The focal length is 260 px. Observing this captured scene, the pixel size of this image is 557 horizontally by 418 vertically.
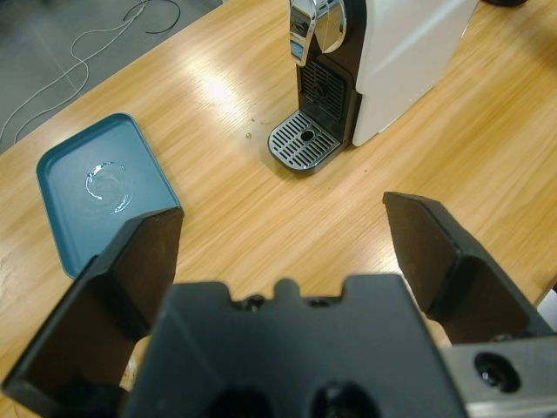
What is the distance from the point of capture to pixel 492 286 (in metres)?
0.067

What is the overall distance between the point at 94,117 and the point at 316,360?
0.544 meters

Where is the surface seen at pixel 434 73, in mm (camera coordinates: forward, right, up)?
(347, 204, 206)

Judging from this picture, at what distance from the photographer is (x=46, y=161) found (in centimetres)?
39.8

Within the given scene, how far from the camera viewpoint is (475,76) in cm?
38.8

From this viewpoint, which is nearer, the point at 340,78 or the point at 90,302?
the point at 90,302

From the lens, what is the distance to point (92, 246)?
13.82 inches

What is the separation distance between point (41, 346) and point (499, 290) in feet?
0.353

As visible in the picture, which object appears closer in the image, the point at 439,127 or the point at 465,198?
the point at 465,198

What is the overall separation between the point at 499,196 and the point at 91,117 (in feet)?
2.044

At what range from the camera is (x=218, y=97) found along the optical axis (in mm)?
421

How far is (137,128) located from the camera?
0.404 m

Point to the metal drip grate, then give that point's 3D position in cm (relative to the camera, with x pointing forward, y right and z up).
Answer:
[301,143], at (34.8, 2.3, 11.1)

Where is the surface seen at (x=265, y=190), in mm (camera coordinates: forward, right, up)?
(357, -27, 49)

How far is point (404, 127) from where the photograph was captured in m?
0.370

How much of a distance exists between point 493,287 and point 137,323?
0.342 feet

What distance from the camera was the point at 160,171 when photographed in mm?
375

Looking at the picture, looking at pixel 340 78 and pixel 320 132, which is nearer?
pixel 340 78
